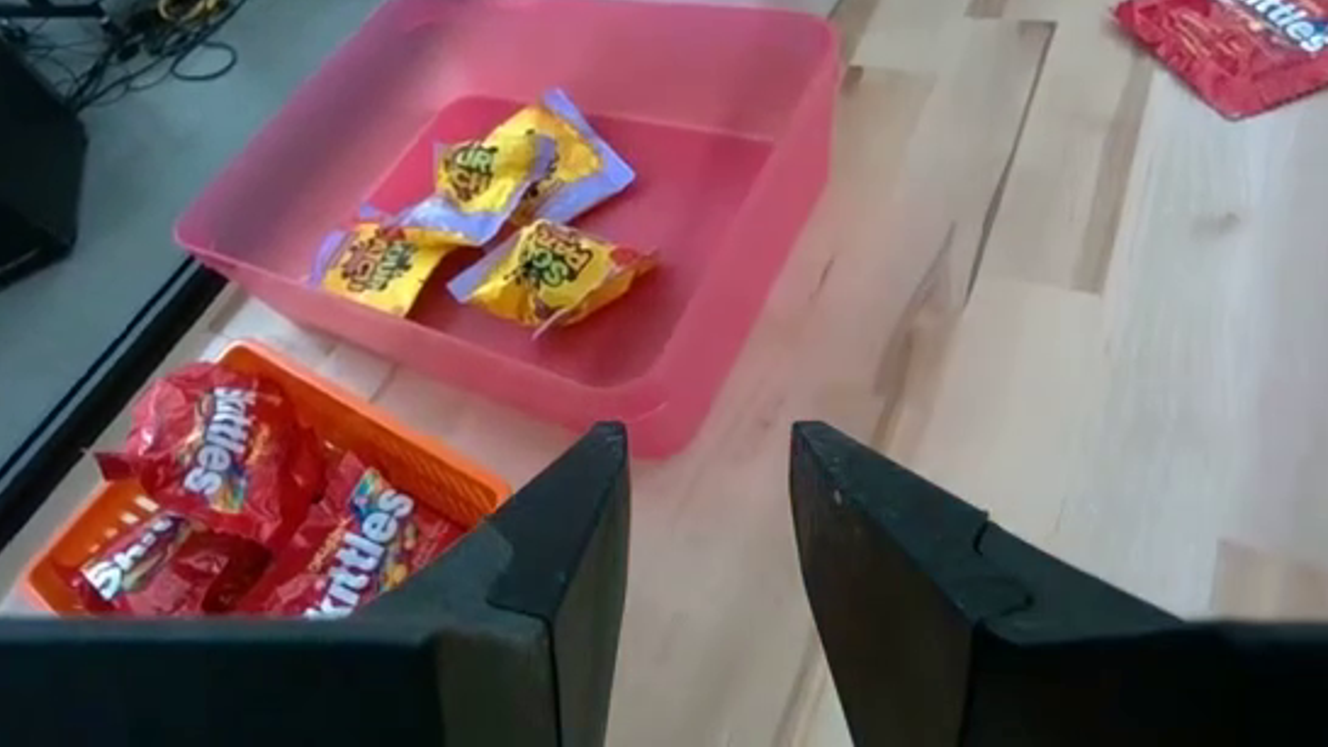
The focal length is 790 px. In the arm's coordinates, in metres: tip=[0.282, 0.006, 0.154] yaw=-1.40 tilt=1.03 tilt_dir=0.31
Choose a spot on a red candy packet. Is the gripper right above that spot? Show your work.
Red candy packet: pixel (224, 463)
Where the gripper would land: (797, 710)
Error right in the image ~ -0.176 m
Error up in the image ~ 0.071 m
Image right, in the arm's axes = (cos(yaw), sin(yaw)) = (cos(-1.40), sin(-1.40)) = (0.170, -0.985)
Image up, in the arm's axes = (-sin(yaw), cos(yaw)) = (0.985, 0.170)
Move = error right * image right + error up * image up = -0.176 * (0.170, -0.985) + 0.071 * (0.985, 0.170) = (0.040, 0.185) m
Target = tip + move = (0.282, 0.006) + (0.040, 0.185) = (0.322, 0.191) m
Length of the move = sqrt(0.040**2 + 0.185**2) = 0.189 m
Lined up (within 0.02 m)? 0.189 >= 0.02, so no
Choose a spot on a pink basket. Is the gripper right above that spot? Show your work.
Pink basket: pixel (699, 81)
Where the gripper would land: (797, 710)
Error right in the image ~ -0.011 m
Error up in the image ~ 0.263 m
Image right, in the arm's axes = (cos(yaw), sin(yaw)) = (cos(-1.40), sin(-1.40)) = (0.170, -0.985)
Image up, in the arm's axes = (-sin(yaw), cos(yaw)) = (0.985, 0.170)
Move = error right * image right + error up * image up = -0.011 * (0.170, -0.985) + 0.263 * (0.985, 0.170) = (0.257, 0.056) m
Target = tip + move = (0.282, 0.006) + (0.257, 0.056) = (0.539, 0.062) m
Length of the move = sqrt(0.257**2 + 0.056**2) = 0.263 m
Lined up (within 0.02 m)? 0.263 >= 0.02, so no
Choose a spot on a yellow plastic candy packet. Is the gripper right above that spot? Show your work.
Yellow plastic candy packet: pixel (553, 273)
Where the gripper would land: (797, 710)
Error right in the image ~ -0.075 m
Error up in the image ~ 0.157 m
Image right, in the arm's axes = (cos(yaw), sin(yaw)) = (cos(-1.40), sin(-1.40)) = (0.170, -0.985)
Image up, in the arm's axes = (-sin(yaw), cos(yaw)) = (0.985, 0.170)
Move = error right * image right + error up * image up = -0.075 * (0.170, -0.985) + 0.157 * (0.985, 0.170) = (0.142, 0.101) m
Target = tip + move = (0.282, 0.006) + (0.142, 0.101) = (0.424, 0.107) m
Length of the move = sqrt(0.142**2 + 0.101**2) = 0.174 m
Lined up (within 0.02 m)? 0.174 >= 0.02, so no
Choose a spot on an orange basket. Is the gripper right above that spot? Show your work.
Orange basket: pixel (451, 482)
Where the gripper would land: (797, 710)
Error right in the image ~ -0.101 m
Error up in the image ~ 0.063 m
Image right, in the arm's axes = (cos(yaw), sin(yaw)) = (cos(-1.40), sin(-1.40)) = (0.170, -0.985)
Image up, in the arm's axes = (-sin(yaw), cos(yaw)) = (0.985, 0.170)
Move = error right * image right + error up * image up = -0.101 * (0.170, -0.985) + 0.063 * (0.985, 0.170) = (0.045, 0.110) m
Target = tip + move = (0.282, 0.006) + (0.045, 0.110) = (0.327, 0.116) m
Length of the move = sqrt(0.045**2 + 0.110**2) = 0.119 m
Lined up (within 0.02 m)? 0.119 >= 0.02, so no
